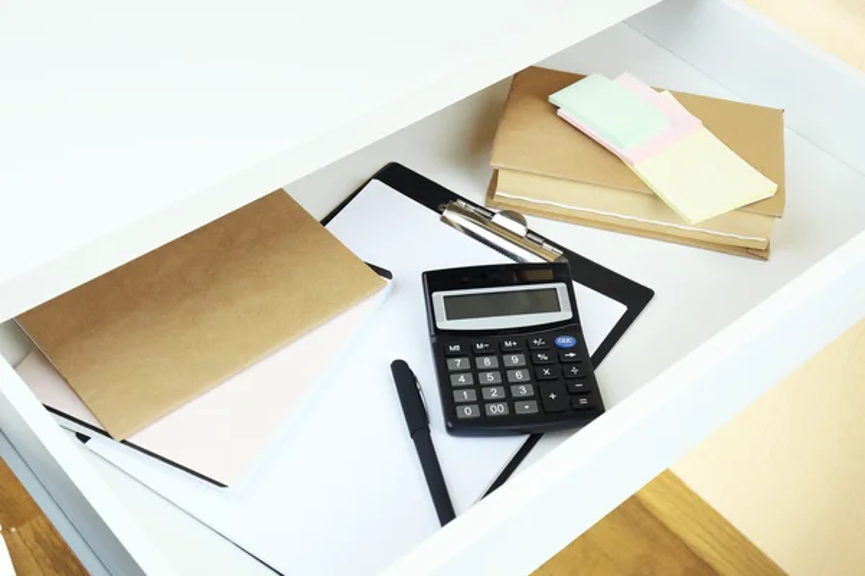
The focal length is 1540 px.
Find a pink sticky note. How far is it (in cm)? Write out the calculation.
Pixel: (656, 141)
Opposite edges: (562, 118), (698, 118)
Size in the image = 698 − 562 = 136 px
True size ≈ 10.3 cm
Depth = focal length × true size ÷ size in the image = 1540 × 10.3 ÷ 136 = 116.6 cm
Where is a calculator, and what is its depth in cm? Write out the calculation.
Pixel: (509, 349)
Opposite edges: (459, 268), (560, 428)
Size in the image = √((560 − 459)² + (428 − 268)²) = 189 px
True size ≈ 12.8 cm
Depth = focal length × true size ÷ size in the image = 1540 × 12.8 ÷ 189 = 104.3 cm
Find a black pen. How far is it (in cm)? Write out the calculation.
Pixel: (421, 437)
Opposite edges: (398, 360), (447, 522)
Size in the image = √((447 − 398)² + (522 − 360)²) = 169 px
True size ≈ 10.9 cm
Depth = focal length × true size ÷ size in the image = 1540 × 10.9 ÷ 169 = 99.3 cm
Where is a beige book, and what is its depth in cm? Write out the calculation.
Pixel: (198, 311)
Opposite edges: (59, 372), (345, 248)
Size in the image = √((345 − 59)² + (372 − 248)²) = 312 px
True size ≈ 20.8 cm
Depth = focal length × true size ÷ size in the image = 1540 × 20.8 ÷ 312 = 102.7 cm
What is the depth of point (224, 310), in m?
1.035
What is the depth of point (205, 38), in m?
0.972
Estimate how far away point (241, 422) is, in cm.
98.4
